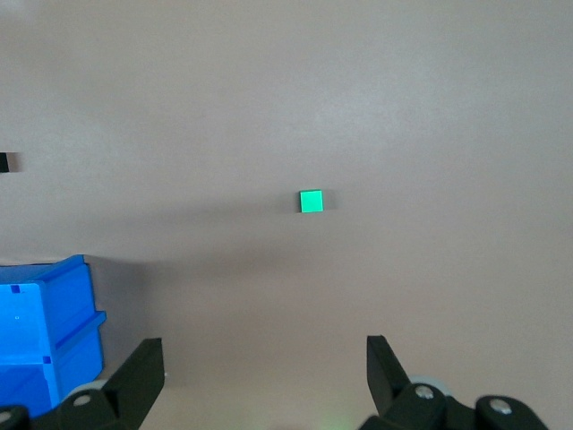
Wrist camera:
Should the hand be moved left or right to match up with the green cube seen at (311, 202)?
right
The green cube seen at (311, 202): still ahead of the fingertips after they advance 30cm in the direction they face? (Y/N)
Y
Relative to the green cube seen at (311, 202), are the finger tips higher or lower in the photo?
lower
